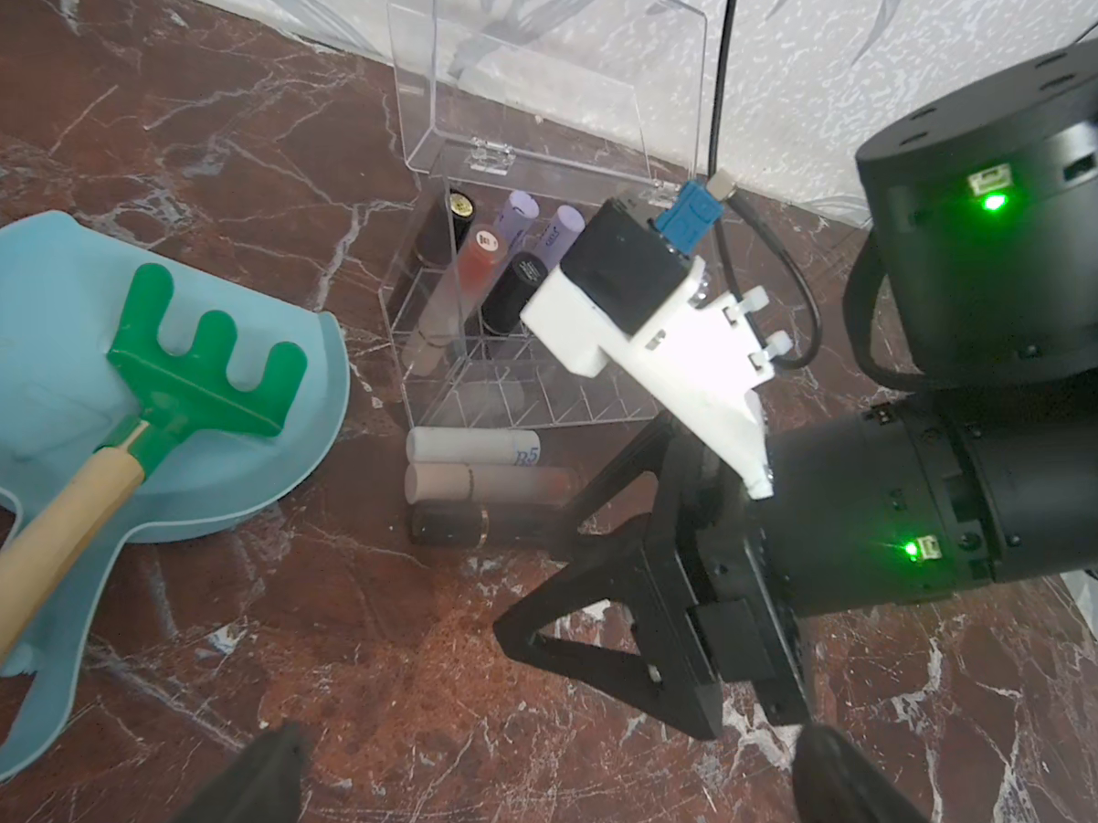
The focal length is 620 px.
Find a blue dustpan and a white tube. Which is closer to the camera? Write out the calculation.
Blue dustpan: pixel (15, 397), depth ≈ 23.1 cm
White tube: pixel (435, 443), depth ≈ 29.8 cm
Depths: 23.1 < 29.8
Closer to the camera: blue dustpan
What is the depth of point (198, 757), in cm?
21.2
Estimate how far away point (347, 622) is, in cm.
25.6
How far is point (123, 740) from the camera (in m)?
0.204
